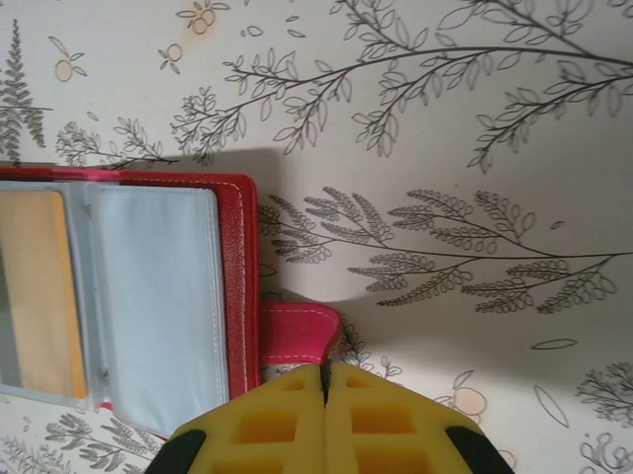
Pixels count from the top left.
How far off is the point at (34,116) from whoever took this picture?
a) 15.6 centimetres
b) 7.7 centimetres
a)
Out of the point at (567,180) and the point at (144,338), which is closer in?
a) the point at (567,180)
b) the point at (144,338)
a)
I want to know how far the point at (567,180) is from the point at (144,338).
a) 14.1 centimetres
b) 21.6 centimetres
a)
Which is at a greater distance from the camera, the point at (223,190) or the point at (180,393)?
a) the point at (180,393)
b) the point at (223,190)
a)
